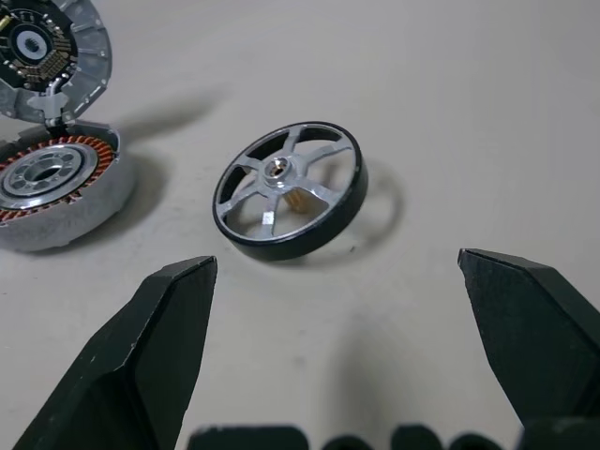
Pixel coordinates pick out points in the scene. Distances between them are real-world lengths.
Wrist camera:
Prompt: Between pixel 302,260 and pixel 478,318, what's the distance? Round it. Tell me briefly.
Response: Roughly 10 cm.

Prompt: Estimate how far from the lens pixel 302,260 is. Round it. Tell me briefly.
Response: Looks like 18 cm.

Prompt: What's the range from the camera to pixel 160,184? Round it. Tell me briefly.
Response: 23 cm, roughly.

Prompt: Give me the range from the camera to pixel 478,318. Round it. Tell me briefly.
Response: Somewhere near 9 cm.

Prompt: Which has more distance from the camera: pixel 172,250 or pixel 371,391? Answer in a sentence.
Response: Pixel 172,250 sits farther back.

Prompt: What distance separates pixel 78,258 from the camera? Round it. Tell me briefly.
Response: 20 cm.

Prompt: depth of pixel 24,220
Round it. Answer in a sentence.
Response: The depth is 18 cm.

